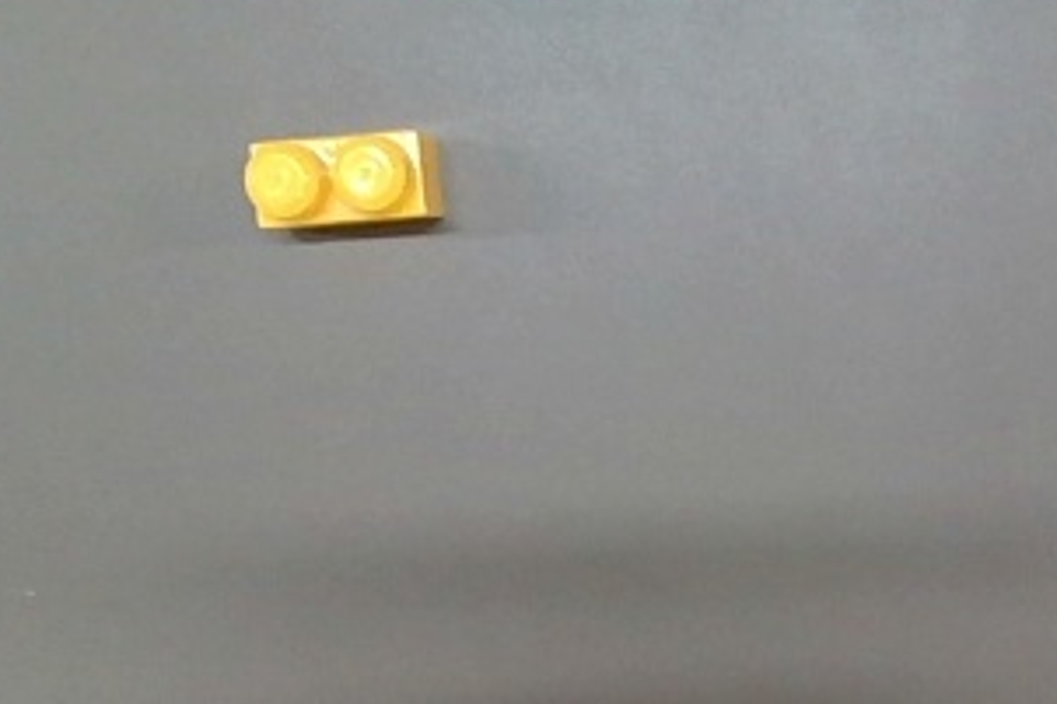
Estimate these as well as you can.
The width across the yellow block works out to 3.2 centimeters.
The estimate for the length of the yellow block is 6.9 centimeters.
